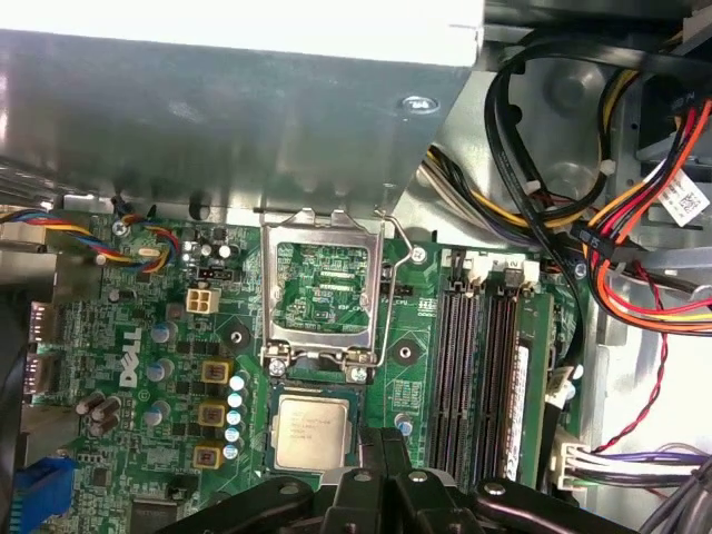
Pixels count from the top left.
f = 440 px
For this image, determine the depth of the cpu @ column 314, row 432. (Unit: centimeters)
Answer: 19.0 cm
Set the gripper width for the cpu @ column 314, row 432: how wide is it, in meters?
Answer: 0.034 m
